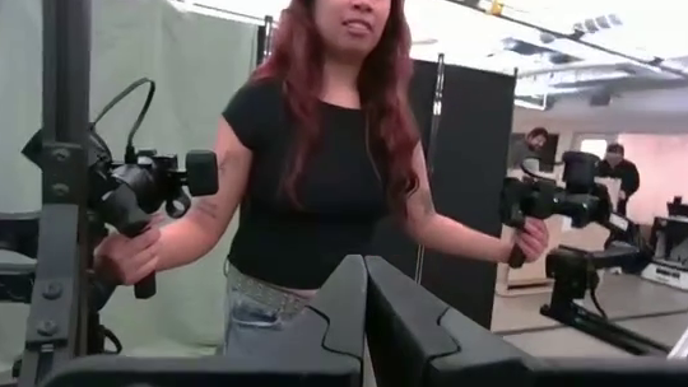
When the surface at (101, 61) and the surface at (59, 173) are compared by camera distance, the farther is the surface at (101, 61).
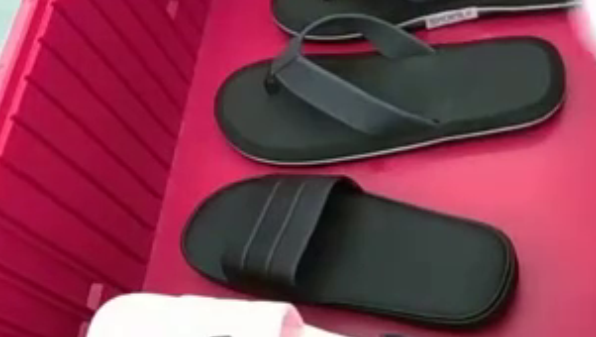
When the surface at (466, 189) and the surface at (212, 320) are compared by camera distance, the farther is the surface at (466, 189).
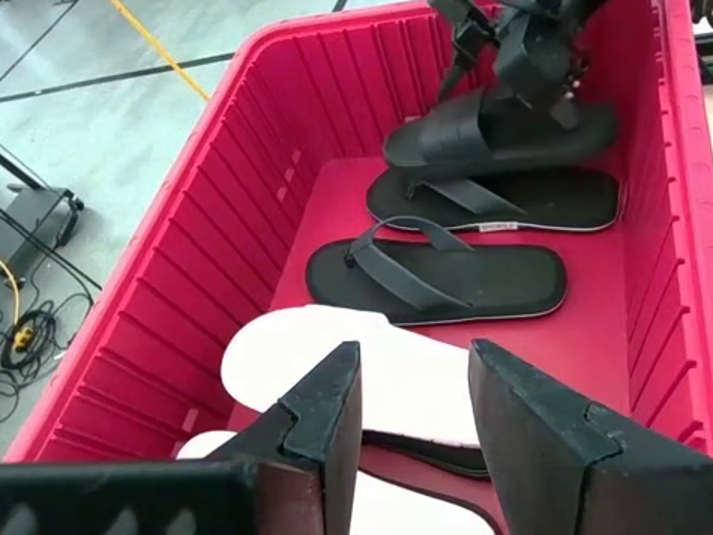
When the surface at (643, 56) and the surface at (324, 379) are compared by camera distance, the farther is the surface at (643, 56).
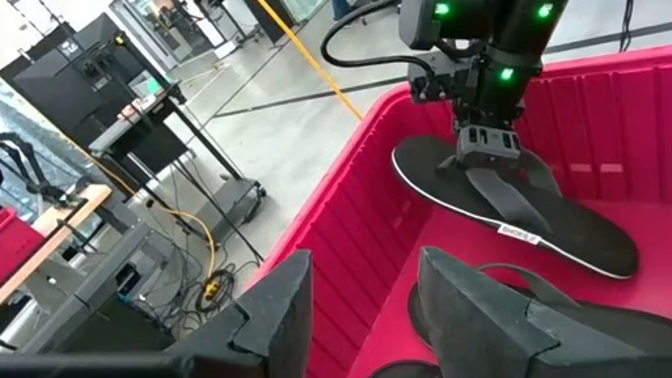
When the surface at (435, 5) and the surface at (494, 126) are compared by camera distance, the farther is the surface at (494, 126).
